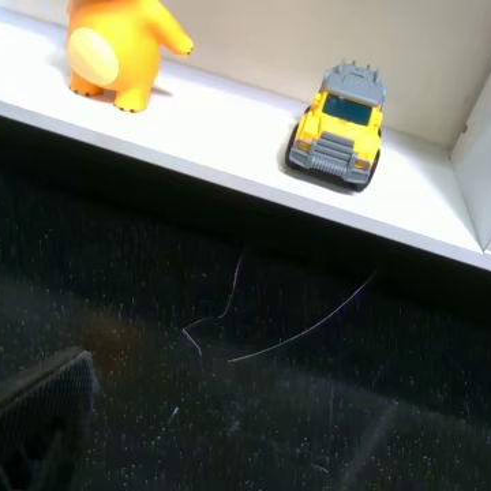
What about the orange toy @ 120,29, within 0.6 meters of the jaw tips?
yes

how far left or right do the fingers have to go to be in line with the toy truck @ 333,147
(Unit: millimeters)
Close to 21 millimeters right.

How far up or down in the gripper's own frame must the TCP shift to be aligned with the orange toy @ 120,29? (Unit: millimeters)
The gripper should go 73 millimeters up.

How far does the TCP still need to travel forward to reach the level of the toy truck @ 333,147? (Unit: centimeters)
Something like 22.2 centimeters.

